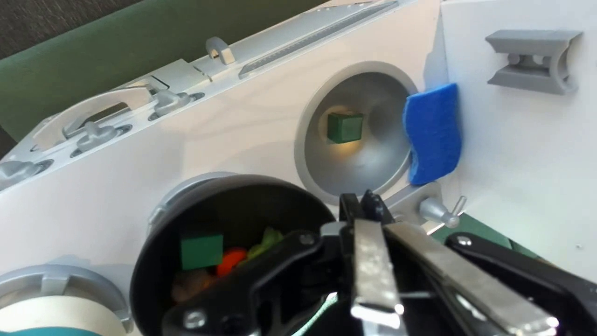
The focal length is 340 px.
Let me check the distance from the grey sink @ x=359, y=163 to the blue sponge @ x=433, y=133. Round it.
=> 9 centimetres
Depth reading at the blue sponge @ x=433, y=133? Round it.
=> 39 centimetres
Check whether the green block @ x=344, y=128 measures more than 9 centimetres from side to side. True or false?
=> False
